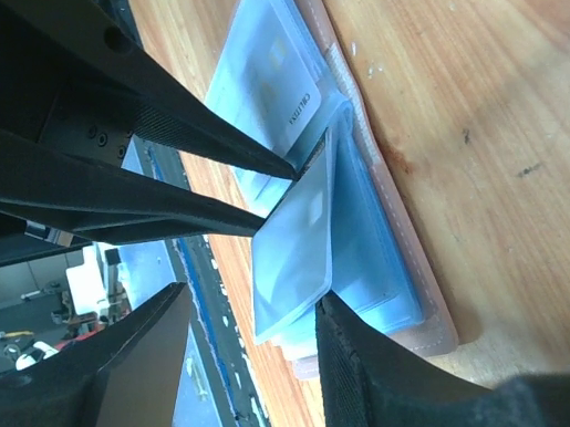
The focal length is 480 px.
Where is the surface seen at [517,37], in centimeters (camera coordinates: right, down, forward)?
(4.9, -3.7, 10.4)

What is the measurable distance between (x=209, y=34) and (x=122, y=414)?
219 millimetres

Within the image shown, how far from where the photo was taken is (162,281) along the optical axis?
0.513m

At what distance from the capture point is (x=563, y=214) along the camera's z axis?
0.332 feet

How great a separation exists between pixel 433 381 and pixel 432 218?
6.9 cm

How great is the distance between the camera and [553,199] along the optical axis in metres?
0.103

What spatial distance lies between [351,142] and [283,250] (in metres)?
0.041

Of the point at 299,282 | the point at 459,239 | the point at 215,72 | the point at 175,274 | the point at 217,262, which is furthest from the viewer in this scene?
the point at 175,274

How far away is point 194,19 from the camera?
273mm

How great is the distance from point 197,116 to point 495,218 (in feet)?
0.332

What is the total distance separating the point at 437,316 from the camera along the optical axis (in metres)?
0.138

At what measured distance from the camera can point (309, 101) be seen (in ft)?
0.550

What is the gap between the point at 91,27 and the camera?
14.6 cm

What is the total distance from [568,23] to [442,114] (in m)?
0.036

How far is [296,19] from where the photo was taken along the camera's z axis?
0.168m

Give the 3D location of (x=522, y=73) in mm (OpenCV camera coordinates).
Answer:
(50, -30, 104)

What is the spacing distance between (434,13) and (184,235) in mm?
123

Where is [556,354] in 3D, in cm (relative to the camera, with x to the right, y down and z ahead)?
(6.2, 3.2, 10.9)

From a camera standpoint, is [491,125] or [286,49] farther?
[286,49]

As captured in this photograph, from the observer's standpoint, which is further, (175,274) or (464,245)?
(175,274)

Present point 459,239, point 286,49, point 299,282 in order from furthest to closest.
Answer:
point 286,49
point 299,282
point 459,239

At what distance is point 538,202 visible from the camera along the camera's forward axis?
0.106 m
